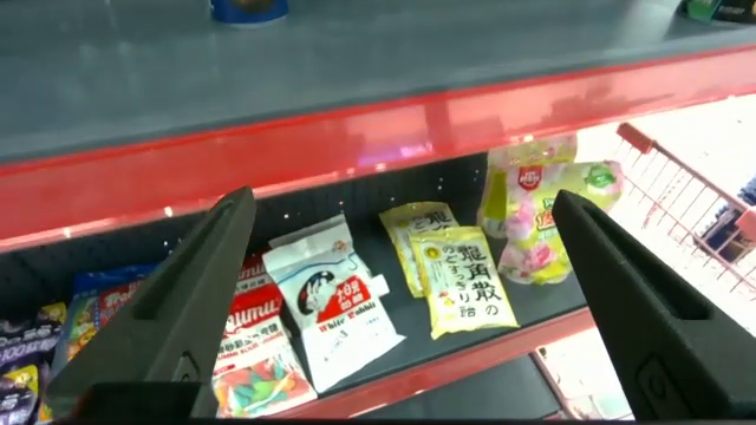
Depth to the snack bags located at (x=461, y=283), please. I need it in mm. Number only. 599
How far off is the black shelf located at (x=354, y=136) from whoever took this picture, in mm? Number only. 221
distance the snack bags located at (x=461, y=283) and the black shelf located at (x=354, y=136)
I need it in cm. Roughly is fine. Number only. 43
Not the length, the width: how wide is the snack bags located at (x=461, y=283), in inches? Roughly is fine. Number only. 5
